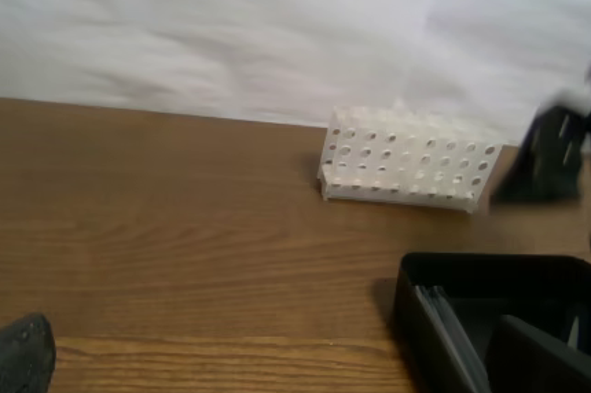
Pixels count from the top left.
Query: From this photo, how wide is the white plastic test-tube rack near (403, 157) in metres? A rough figure will do.
Result: 0.10
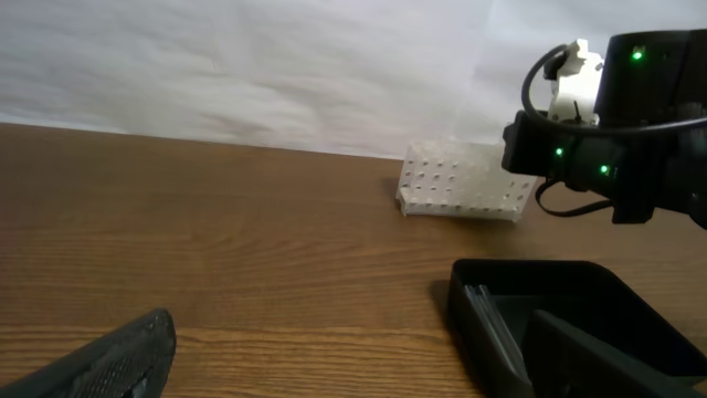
Query: From this photo, how wide is the white perforated plastic rack near (457, 184) in metres? A rough figure will do.
Result: 0.10
